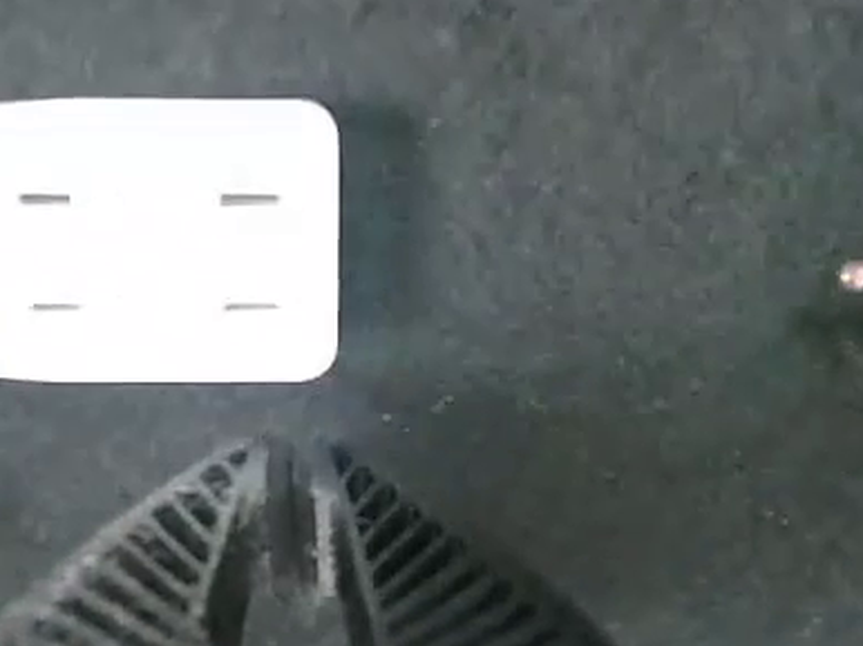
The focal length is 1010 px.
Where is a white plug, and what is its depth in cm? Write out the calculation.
Pixel: (48, 240)
Endpoints: (84, 101), (84, 381)
Apparent span = 381 − 101 = 280 px
Actual span ≈ 3.2 cm
Depth = focal length × actual span / apparent span = 1010 × 3.2 / 280 = 11.5 cm
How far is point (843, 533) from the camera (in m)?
0.15
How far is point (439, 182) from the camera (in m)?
0.13
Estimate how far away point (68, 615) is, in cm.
9.6
